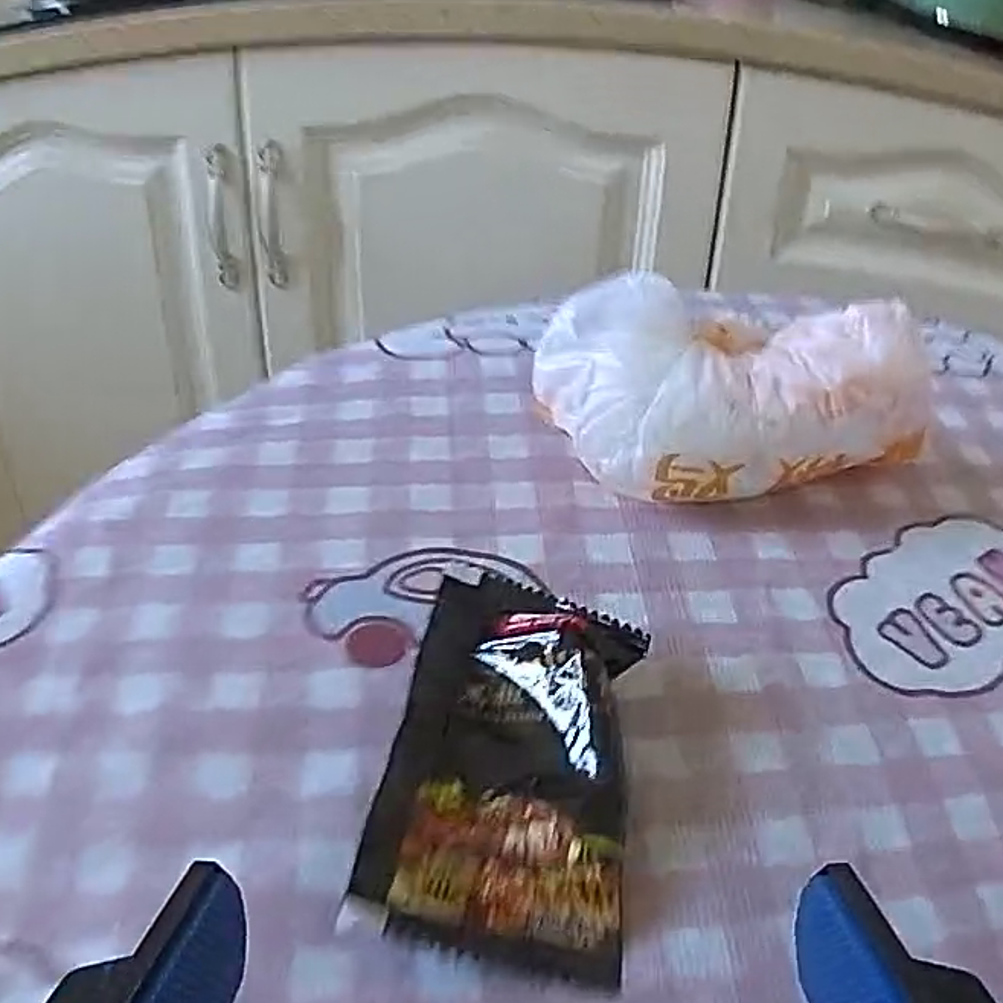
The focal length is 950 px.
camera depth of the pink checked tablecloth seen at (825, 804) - 20.3 cm
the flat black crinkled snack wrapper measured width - 5.0 cm
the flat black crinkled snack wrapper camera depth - 18.7 cm
